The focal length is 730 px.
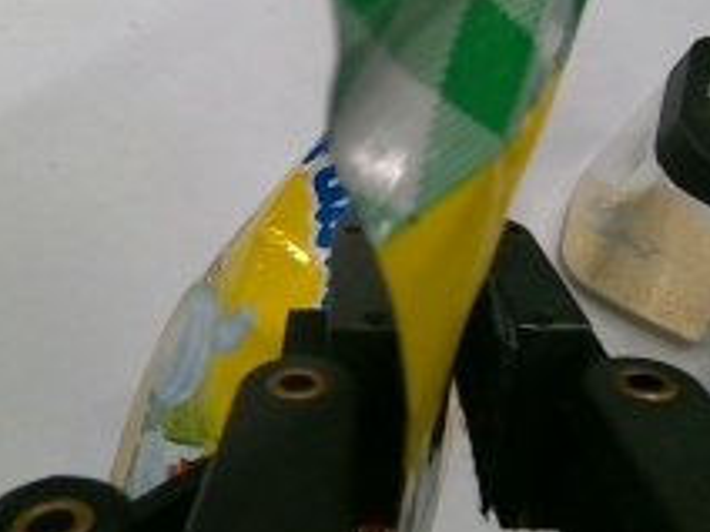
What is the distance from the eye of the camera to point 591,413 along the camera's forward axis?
0.237 ft

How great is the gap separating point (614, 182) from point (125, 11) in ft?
0.677

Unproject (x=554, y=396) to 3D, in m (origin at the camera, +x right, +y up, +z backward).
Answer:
(0.022, -0.014, -0.080)

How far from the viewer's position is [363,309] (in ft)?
0.279

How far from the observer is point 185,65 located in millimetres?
292

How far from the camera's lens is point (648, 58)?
1.286 feet

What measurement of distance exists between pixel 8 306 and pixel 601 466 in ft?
0.649

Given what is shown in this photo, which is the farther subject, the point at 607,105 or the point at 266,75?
the point at 607,105

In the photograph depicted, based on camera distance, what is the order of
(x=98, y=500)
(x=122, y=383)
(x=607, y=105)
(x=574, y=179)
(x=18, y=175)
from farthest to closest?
1. (x=607, y=105)
2. (x=574, y=179)
3. (x=18, y=175)
4. (x=122, y=383)
5. (x=98, y=500)

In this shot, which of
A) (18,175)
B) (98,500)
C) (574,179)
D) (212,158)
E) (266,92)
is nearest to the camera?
(98,500)

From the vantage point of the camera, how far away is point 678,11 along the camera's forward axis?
425 millimetres

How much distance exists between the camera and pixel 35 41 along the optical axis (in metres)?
0.276

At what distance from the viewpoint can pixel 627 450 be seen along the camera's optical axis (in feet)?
0.211

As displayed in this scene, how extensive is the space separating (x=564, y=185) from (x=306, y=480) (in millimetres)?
281

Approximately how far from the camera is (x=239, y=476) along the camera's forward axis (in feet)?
0.203

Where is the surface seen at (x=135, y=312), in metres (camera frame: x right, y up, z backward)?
(-0.069, -0.015, -0.230)

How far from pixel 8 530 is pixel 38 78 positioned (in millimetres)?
246

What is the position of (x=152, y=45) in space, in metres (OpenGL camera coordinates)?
(-0.082, 0.089, -0.293)

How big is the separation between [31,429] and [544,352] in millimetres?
170

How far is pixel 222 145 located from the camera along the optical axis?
0.276m

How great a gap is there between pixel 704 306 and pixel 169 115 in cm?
21.3

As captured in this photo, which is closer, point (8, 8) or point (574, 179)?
point (8, 8)

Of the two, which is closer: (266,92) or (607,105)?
(266,92)
